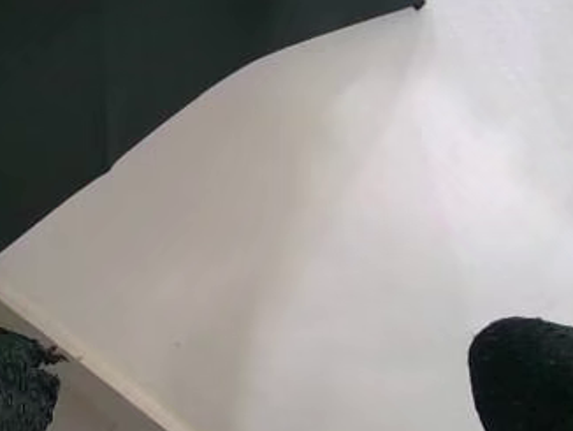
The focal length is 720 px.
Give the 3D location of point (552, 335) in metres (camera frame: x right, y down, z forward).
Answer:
(0.034, 0.015, 0.093)

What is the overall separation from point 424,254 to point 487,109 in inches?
4.61

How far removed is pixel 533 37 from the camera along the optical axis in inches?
15.60

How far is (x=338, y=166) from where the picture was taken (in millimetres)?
491

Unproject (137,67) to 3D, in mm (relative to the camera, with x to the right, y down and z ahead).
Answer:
(-65, -64, 313)

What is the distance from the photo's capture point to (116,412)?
2.706 ft

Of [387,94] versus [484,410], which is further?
[387,94]

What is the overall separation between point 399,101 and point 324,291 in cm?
17.9

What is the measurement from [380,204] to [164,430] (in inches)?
18.40

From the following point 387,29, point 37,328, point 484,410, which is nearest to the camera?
point 484,410

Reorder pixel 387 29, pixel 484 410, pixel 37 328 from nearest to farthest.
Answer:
1. pixel 484 410
2. pixel 387 29
3. pixel 37 328

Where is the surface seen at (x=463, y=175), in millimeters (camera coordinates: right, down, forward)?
(108, -24, 459)

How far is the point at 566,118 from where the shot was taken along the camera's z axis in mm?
414

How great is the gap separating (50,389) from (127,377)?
732 mm

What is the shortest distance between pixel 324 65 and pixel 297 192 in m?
0.102

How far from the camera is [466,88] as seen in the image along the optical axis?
426 mm

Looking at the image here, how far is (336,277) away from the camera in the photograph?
1.809 feet

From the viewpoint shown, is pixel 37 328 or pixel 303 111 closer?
pixel 303 111

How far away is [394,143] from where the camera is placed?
0.465 meters

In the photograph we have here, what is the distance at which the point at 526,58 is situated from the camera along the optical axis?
40.4 centimetres

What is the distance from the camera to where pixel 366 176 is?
48.7cm

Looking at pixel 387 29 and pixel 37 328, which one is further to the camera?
pixel 37 328
